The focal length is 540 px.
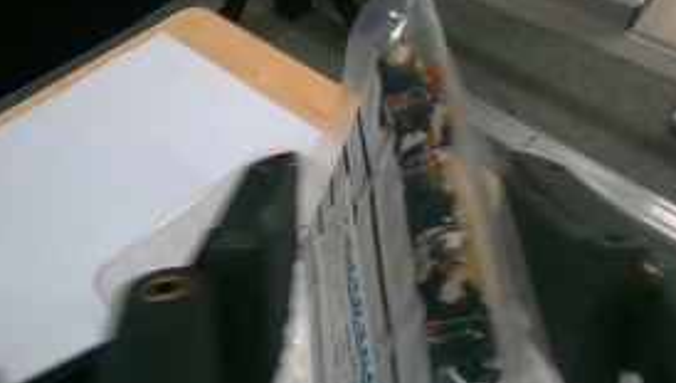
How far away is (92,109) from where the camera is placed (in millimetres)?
464

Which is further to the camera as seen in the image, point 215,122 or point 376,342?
point 215,122

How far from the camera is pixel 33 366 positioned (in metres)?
0.332

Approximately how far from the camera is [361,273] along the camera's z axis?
7.54 inches

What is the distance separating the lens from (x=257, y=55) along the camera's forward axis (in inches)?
20.61

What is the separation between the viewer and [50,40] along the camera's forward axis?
1359 millimetres

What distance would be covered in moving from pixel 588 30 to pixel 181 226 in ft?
4.836

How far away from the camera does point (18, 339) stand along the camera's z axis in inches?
13.45

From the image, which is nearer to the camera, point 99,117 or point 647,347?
point 647,347

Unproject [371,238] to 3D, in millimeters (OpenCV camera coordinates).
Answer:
(12, 16, 182)

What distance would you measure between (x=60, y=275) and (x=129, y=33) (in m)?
1.287

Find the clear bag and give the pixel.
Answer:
(415, 191)

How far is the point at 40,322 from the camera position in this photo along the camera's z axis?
347 millimetres

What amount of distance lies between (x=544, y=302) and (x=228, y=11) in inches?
59.39

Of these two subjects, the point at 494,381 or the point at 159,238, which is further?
the point at 159,238

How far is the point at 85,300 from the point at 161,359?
0.333 metres

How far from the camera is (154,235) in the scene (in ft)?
1.244

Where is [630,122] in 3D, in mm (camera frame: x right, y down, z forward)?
(721, -170, 1283)
